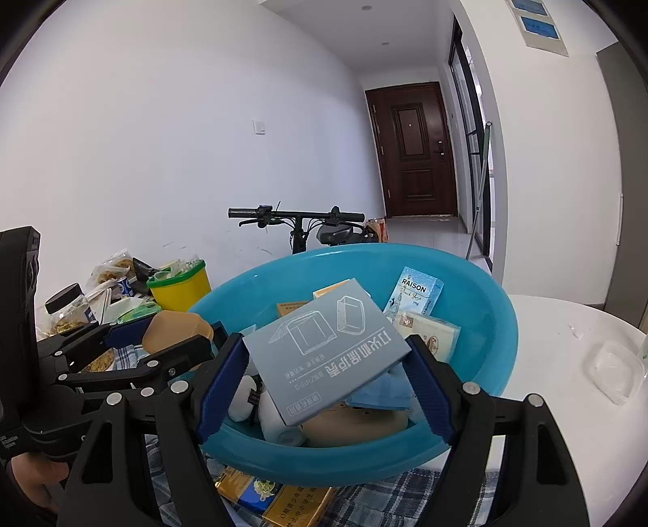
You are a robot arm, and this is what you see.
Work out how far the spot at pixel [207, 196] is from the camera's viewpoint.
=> 92.0 cm.
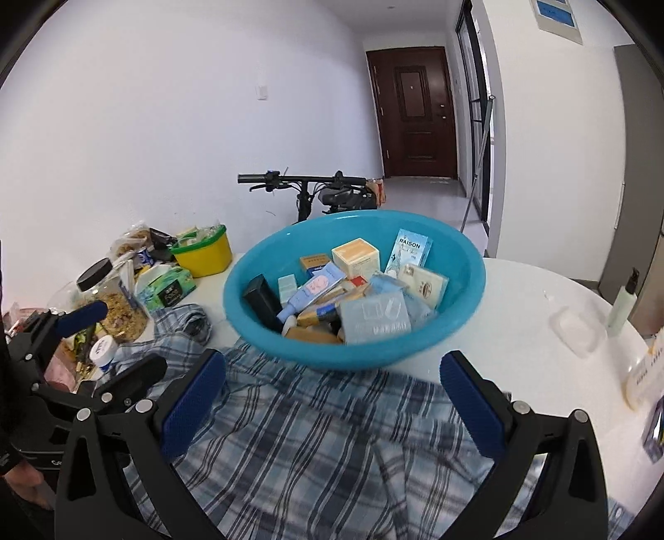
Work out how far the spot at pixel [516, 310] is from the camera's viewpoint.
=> 31.8 cm.
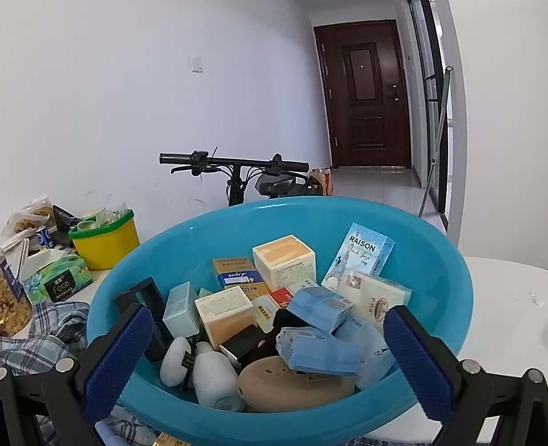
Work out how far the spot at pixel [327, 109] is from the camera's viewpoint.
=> 372.4 cm.
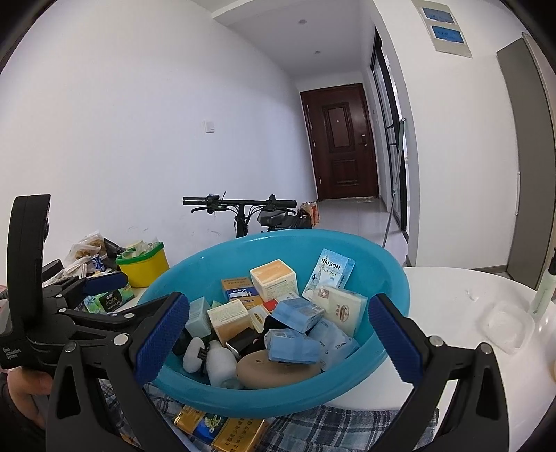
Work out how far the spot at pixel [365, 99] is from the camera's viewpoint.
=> 306.8 cm.
